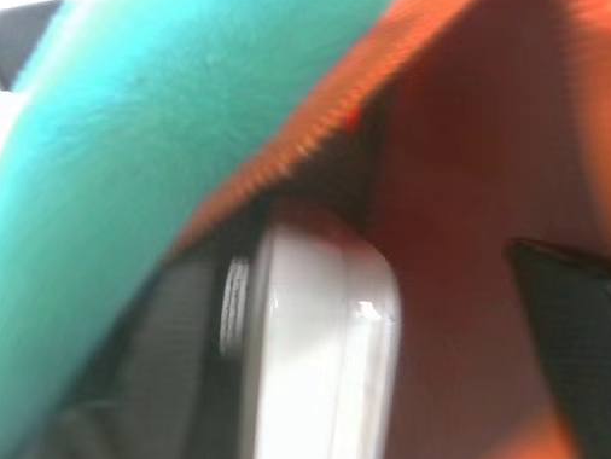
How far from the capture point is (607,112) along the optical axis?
7.2cm

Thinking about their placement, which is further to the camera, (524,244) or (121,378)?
(524,244)

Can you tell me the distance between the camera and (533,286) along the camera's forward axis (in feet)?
0.29

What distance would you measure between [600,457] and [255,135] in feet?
0.22

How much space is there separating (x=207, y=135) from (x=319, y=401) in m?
0.06

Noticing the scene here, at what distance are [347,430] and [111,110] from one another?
70 mm

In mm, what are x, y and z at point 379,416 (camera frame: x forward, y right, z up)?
(91, 14, -36)

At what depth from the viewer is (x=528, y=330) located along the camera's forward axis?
0.09m

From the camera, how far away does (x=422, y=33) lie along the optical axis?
0.06 meters

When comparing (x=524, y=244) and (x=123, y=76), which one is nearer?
(x=123, y=76)

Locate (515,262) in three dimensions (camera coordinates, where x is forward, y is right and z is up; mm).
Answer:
(95, 42, -7)

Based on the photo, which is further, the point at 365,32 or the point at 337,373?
the point at 337,373

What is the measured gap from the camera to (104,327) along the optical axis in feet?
0.20

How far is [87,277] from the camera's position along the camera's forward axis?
5.7 centimetres

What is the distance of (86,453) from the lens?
0.05m

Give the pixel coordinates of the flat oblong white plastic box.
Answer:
(315, 385)

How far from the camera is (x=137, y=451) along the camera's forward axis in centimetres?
5.9

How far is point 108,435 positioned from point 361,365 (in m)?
0.05
